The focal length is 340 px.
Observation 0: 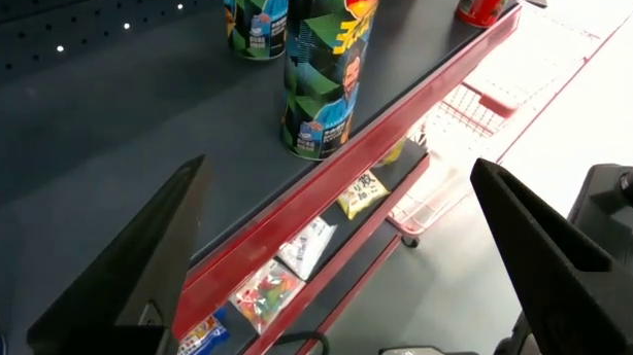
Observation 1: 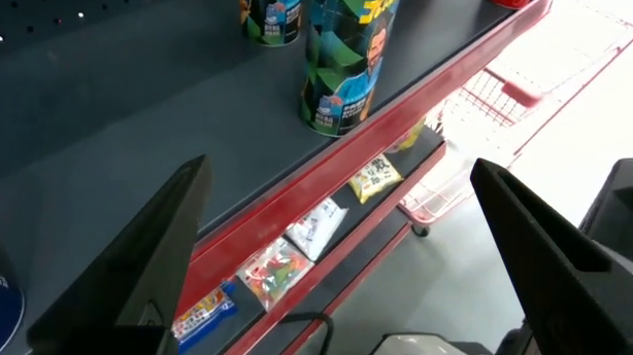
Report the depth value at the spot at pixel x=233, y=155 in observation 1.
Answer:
That's 29.5 centimetres.
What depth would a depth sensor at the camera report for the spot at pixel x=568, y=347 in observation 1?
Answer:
That's 8.1 centimetres.
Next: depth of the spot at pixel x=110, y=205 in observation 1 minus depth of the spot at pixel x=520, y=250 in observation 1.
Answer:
Looks like 15.7 centimetres.
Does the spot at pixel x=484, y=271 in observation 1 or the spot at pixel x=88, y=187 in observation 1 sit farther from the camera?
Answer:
Farther: the spot at pixel x=484, y=271 in observation 1
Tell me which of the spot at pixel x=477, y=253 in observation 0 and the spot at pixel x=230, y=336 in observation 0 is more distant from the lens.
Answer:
I'd go with the spot at pixel x=477, y=253 in observation 0.
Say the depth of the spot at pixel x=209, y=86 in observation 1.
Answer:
Its depth is about 34.6 centimetres.
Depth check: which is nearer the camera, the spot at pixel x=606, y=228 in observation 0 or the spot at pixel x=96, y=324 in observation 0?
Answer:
The spot at pixel x=96, y=324 in observation 0 is the nearer one.
